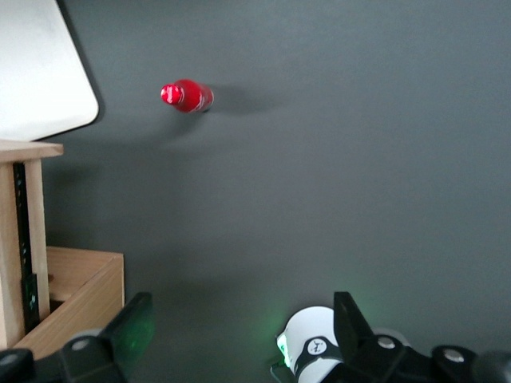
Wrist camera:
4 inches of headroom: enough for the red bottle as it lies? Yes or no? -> No.
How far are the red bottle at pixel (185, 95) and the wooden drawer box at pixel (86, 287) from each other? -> Approx. 15.7 inches.
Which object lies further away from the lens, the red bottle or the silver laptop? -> The silver laptop.
